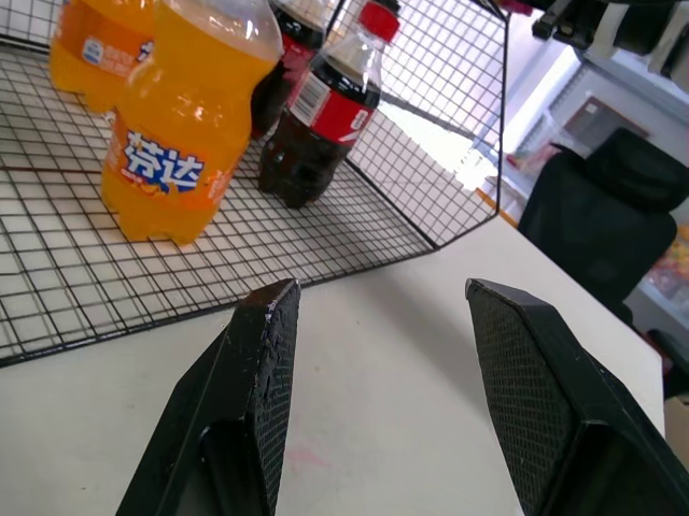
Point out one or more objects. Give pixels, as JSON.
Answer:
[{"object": "black office chair", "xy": [623, 214]}]

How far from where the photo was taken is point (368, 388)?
24.1 cm

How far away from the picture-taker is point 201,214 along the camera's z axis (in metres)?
0.221

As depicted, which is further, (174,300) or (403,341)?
(403,341)

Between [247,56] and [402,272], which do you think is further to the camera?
[402,272]

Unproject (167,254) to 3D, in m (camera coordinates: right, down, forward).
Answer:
(-0.096, -0.003, 0.231)

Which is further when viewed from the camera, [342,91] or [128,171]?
[342,91]

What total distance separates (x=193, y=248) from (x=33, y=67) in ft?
0.583

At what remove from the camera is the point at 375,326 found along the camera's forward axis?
0.940ft

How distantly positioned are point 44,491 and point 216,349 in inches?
4.29

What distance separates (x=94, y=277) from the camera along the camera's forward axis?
0.196 metres

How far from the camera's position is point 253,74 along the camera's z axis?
0.190 meters

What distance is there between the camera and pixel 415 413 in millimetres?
246

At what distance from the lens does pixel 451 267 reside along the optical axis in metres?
0.424

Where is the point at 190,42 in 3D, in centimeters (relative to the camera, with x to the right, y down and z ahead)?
(-6.4, -9.0, 17.4)

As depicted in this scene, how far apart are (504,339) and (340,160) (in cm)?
25.7

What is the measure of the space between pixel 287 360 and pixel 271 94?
0.314 m

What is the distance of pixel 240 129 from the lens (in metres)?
0.205
